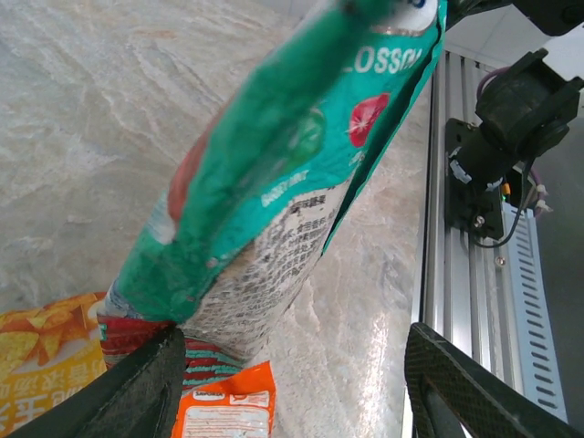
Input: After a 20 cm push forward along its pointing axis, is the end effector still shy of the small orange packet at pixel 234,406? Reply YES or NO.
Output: NO
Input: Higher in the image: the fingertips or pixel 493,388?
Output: In the image, the fingertips appear higher than pixel 493,388.
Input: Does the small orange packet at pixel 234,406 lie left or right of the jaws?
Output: Left, judging by the image.
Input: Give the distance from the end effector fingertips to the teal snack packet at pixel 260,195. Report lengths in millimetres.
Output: That's about 48 mm.
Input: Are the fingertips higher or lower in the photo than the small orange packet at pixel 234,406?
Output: The fingertips are higher in the photo.
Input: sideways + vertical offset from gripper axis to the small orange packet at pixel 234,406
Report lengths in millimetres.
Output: It's 41 mm to the left and 154 mm down.
